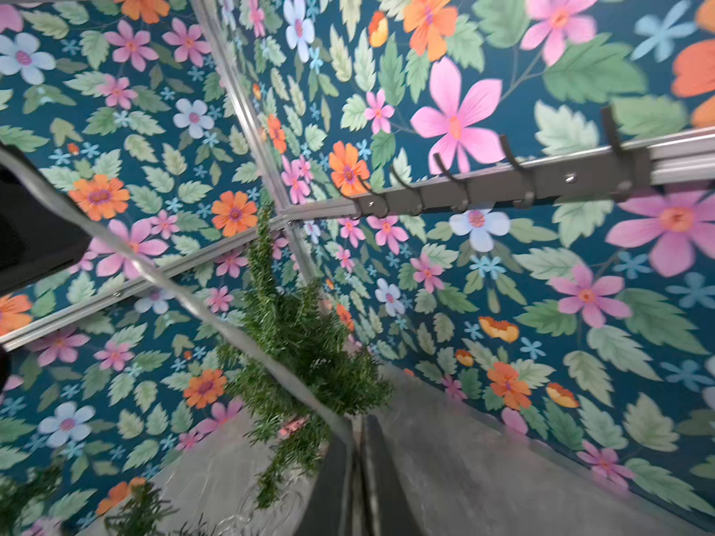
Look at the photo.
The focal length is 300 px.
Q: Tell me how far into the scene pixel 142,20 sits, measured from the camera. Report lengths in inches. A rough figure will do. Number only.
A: 26
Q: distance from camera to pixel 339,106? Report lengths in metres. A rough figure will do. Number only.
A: 0.52
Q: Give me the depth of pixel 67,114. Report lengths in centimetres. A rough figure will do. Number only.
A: 61
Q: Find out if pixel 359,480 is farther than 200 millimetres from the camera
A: nope
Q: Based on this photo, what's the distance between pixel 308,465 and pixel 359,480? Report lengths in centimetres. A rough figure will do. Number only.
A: 37
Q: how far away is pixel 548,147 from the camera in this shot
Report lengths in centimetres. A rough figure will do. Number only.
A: 31
